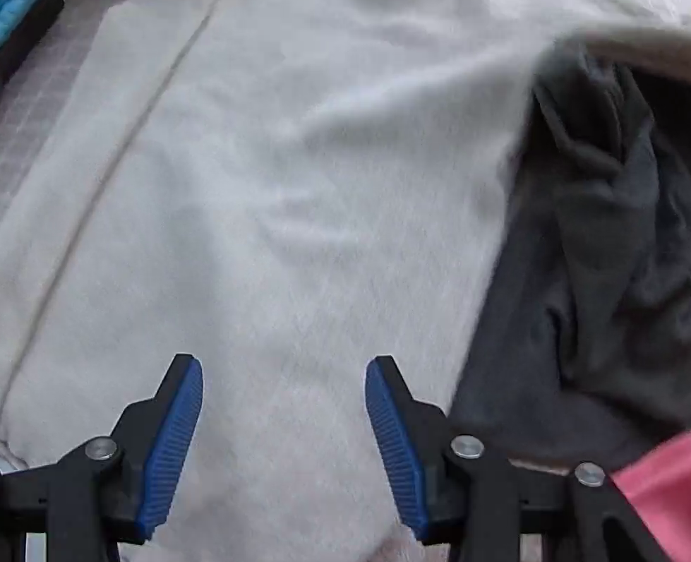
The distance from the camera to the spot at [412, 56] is 26 cm.
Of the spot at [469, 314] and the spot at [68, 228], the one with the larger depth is the spot at [68, 228].
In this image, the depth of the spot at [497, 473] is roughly 7 cm.
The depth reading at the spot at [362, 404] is 20 cm.
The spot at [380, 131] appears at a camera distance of 24 cm.
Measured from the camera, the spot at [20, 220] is 27 cm away.
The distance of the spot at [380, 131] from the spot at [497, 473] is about 21 cm.
